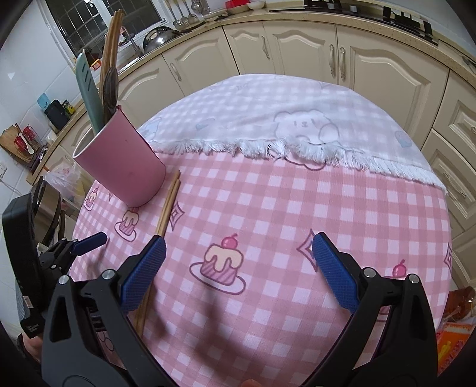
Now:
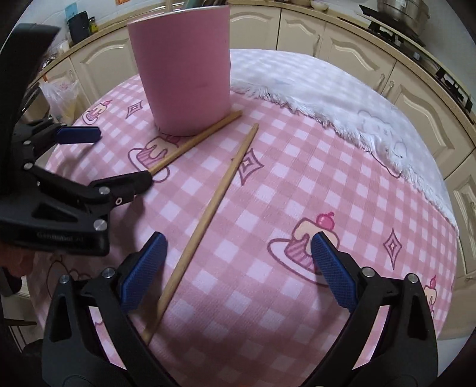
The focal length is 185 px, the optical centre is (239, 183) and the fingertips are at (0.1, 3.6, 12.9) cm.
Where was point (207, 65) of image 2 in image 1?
[124, 162]
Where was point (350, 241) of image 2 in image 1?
[254, 254]
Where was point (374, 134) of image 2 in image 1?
[284, 137]
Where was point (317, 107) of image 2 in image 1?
[223, 141]
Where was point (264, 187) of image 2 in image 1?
[185, 228]
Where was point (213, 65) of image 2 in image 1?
[128, 159]
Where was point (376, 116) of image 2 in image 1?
[297, 109]
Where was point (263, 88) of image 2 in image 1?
[185, 142]
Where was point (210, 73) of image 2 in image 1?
[130, 164]
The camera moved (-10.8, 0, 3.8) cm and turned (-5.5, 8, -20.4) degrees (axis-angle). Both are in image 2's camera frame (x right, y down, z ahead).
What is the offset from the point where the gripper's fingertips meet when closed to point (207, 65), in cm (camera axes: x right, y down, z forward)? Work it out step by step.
Match in image 1: (124, 162)
Lens distortion: too large to triangulate
Estimated depth ≈ 11.1 cm
Right of the camera ≈ -2.3 cm
Down from the camera ≈ -8.5 cm
Offset = (right, down, depth) - fingertips = (-2.3, -8.5, 11.1) - (0.1, 3.6, 12.9) = (-2.4, -12.1, -1.8) cm
Would the fingertips close on that exact spot? no
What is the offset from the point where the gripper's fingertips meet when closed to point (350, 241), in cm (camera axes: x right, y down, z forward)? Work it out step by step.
Match in image 1: (254, 254)
Lens distortion: too large to triangulate
Estimated depth ≈ 11.2 cm
Right of the camera ≈ 8.1 cm
Down from the camera ≈ 4.2 cm
Offset = (right, down, depth) - fingertips = (8.1, 4.2, 11.2) - (0.1, 3.6, 12.9) = (8.0, 0.6, -1.7) cm
Would the fingertips close on that exact spot? no
